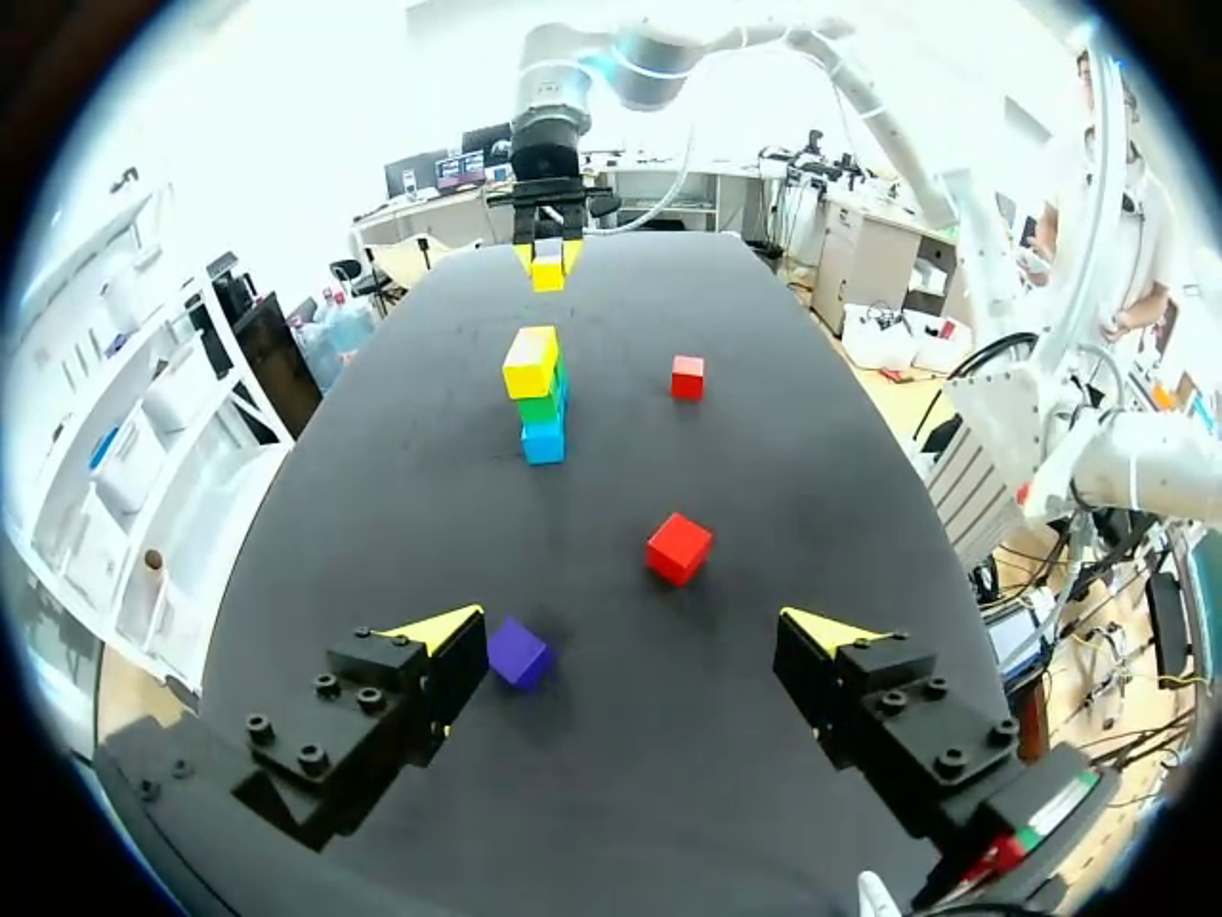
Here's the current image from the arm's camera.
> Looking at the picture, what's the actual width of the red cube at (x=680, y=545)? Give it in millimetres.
36 mm
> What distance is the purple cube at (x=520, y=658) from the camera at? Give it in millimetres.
202 mm
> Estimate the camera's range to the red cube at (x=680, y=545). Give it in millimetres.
250 mm
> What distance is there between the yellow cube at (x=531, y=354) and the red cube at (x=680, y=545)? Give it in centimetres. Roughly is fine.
18 cm
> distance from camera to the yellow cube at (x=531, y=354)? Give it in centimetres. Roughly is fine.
29 cm
